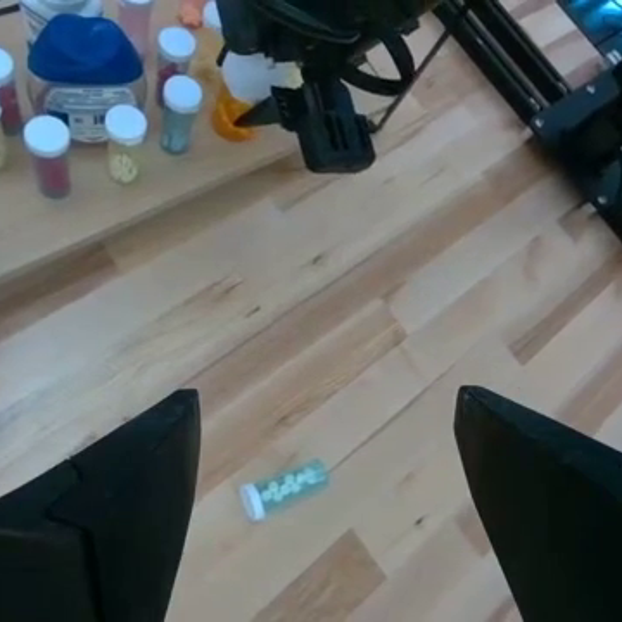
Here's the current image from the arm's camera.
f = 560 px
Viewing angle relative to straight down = 28 deg
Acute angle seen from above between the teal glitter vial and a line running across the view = 20 deg
